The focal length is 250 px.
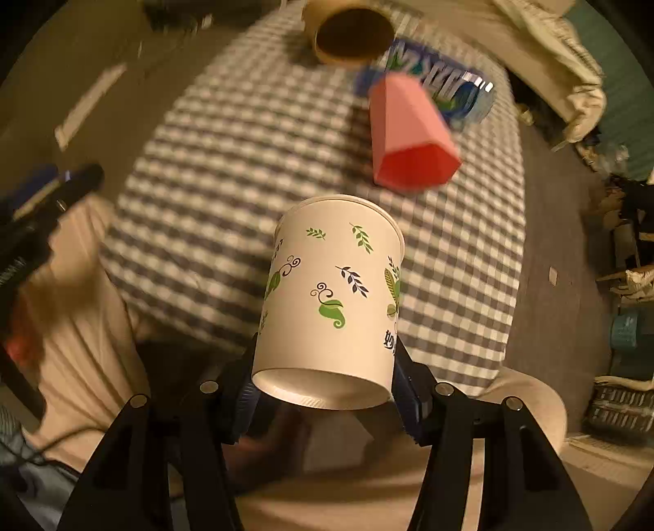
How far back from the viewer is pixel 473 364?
0.616 feet

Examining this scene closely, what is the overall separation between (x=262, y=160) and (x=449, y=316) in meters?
0.20

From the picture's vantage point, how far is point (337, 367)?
0.240 ft

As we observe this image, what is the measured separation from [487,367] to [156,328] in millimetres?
297

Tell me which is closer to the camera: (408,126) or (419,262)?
(408,126)

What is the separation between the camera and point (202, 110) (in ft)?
0.59

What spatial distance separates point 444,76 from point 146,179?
0.926ft

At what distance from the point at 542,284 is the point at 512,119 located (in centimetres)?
91.9

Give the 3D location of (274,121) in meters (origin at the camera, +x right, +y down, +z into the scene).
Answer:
(-0.046, -0.134, 0.189)

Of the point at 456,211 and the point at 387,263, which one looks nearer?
the point at 387,263

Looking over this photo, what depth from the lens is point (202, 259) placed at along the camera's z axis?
0.17 meters

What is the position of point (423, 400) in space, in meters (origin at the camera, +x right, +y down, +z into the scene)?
(0.031, 0.041, 0.070)

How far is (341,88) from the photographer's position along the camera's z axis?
0.20 meters

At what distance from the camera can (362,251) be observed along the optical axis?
9.8 cm

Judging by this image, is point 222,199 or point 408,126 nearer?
point 408,126

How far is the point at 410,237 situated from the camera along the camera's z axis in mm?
192

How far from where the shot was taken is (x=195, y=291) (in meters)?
0.17

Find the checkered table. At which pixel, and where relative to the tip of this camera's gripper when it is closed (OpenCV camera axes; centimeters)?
[229,135], offset (-8.5, -15.6, 5.3)
